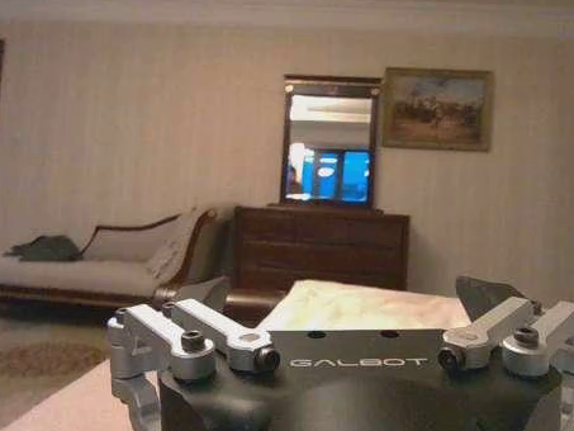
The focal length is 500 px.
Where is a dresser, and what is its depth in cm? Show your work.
Location: (284, 245)
Edges: (235, 249), (407, 249)
Span in pixels = 407 − 235 = 172 px
Physical span ≈ 106.7 cm
Depth = focal length × physical span / span in pixels = 500 × 106.7 / 172 = 310.2 cm
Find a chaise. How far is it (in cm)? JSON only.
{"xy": [138, 264], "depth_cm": 334.9}
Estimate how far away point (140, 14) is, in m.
3.73
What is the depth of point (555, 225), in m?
3.46
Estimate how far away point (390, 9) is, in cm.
361.9
